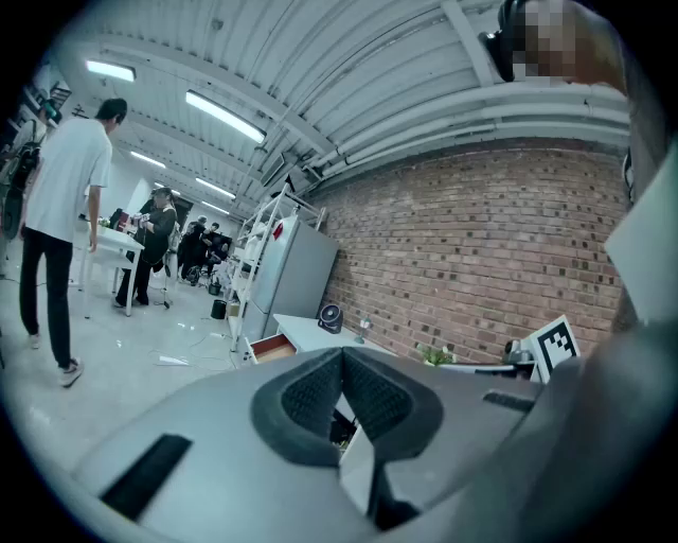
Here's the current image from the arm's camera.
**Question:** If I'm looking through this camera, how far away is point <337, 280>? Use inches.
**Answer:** 62.2 inches.

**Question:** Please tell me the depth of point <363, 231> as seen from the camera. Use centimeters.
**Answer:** 152.0 centimeters.

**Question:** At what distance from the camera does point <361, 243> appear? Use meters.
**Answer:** 1.494 meters.

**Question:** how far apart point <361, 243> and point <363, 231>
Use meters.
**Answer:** 0.125 meters.

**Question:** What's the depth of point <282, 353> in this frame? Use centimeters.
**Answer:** 99.6 centimeters.

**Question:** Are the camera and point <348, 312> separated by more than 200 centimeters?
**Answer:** No.

